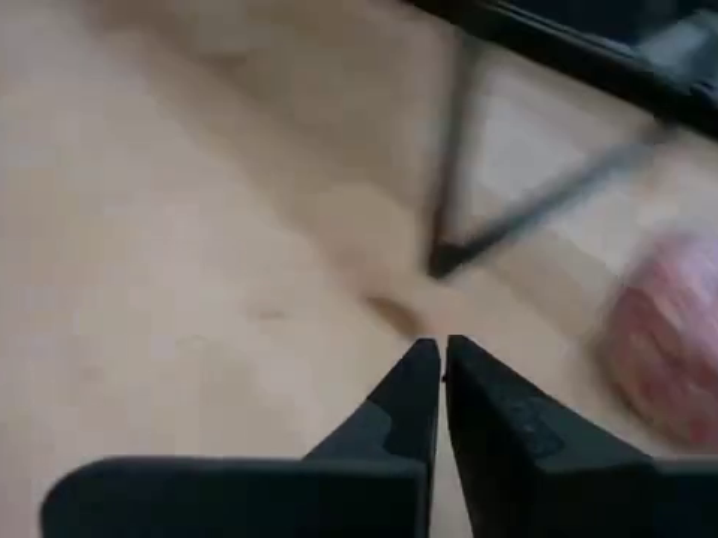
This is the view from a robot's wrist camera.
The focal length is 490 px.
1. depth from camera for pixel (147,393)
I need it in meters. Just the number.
0.143
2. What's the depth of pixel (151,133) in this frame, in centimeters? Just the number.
24.5
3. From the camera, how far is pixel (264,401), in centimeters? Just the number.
14.1
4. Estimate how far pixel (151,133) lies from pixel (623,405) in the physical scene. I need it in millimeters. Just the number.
235
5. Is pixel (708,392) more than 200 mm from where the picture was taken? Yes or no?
no
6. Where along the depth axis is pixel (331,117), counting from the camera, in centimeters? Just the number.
26.0
